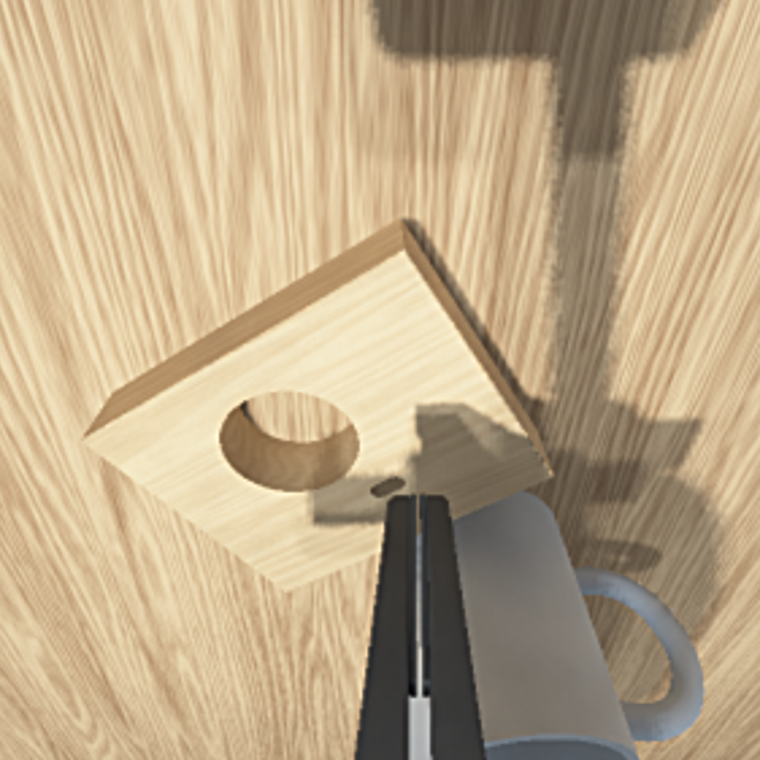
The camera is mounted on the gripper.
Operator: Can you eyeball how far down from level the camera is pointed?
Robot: 53°
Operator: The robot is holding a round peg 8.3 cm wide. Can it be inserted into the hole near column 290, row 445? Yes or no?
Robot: No
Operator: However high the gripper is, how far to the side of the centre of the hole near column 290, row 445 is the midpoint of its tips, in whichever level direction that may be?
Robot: 3.8 cm
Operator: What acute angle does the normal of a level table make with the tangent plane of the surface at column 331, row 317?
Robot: 90°
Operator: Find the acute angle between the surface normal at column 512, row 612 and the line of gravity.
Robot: 90°
